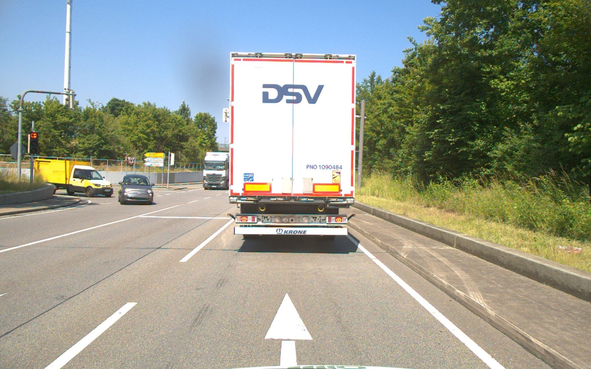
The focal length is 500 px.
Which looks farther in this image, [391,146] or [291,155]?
[391,146]

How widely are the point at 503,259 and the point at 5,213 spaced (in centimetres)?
1671

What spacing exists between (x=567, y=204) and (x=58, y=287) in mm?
8875

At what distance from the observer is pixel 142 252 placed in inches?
392

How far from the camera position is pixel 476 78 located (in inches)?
749

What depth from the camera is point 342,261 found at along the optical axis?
31.2 feet

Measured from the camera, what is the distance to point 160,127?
237 feet

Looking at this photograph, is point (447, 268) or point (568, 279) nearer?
point (568, 279)

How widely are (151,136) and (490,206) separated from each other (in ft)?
199

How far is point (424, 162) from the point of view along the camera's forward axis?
2236 cm

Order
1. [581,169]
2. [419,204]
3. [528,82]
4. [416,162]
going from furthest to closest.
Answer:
[416,162] > [419,204] > [528,82] > [581,169]

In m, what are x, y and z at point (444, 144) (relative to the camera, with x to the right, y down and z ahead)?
(5.76, -1.42, 19.82)

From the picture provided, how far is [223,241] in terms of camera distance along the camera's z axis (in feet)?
39.2

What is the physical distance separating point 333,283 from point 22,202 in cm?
1895

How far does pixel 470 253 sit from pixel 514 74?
25.9 ft

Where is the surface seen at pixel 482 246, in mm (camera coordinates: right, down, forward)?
(3477, 1186, 9475)

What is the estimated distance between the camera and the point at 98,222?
16.3m

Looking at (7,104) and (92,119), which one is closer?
(7,104)

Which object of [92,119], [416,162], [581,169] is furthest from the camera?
[92,119]

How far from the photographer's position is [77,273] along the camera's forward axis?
7948 millimetres

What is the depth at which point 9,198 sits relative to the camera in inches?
801

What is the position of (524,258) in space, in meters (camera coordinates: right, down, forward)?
(3.53, 1.16, 7.83)

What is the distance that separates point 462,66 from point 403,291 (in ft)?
43.8
